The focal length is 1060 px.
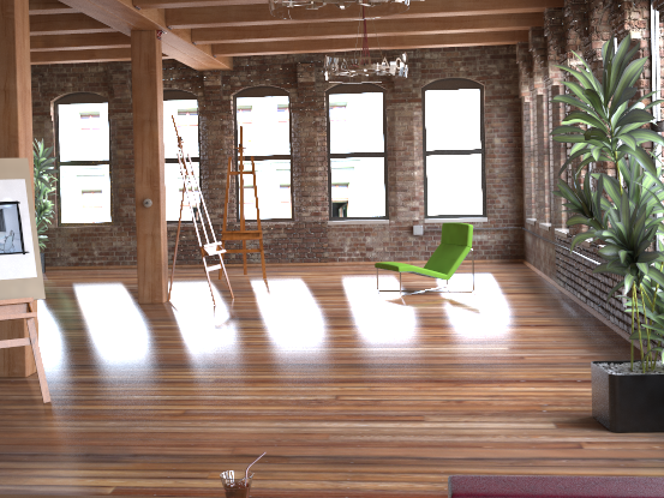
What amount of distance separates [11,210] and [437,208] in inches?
414

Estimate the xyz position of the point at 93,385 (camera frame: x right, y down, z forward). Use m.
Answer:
(-1.63, 0.93, 7.22)

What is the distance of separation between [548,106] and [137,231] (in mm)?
5840

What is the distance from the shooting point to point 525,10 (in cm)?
1155

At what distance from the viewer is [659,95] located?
8.34 m

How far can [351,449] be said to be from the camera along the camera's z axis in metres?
5.47

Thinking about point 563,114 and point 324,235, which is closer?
point 563,114

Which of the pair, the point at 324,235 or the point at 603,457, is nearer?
the point at 603,457

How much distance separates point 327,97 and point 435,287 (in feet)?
15.5

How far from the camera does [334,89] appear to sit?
1659cm

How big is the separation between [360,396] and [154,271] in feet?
18.5

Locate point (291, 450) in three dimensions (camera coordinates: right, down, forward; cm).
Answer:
(-21, 102, 546)

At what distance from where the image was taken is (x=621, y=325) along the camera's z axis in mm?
9142

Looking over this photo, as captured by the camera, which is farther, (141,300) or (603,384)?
(141,300)

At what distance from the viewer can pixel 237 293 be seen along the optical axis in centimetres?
1284

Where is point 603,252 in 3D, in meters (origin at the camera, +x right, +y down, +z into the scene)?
(1.40, 0.01, 5.63)

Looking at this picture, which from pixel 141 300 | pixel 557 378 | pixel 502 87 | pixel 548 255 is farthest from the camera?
pixel 502 87

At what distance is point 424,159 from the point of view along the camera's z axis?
16.6m

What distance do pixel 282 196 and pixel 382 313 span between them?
6.37 metres

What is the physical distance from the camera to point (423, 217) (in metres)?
16.6

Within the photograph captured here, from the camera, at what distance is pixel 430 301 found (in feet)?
38.2

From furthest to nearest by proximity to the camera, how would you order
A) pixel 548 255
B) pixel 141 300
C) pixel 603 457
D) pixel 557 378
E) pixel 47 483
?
pixel 548 255 > pixel 141 300 > pixel 557 378 > pixel 603 457 > pixel 47 483

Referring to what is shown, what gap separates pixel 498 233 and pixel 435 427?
10.8 meters
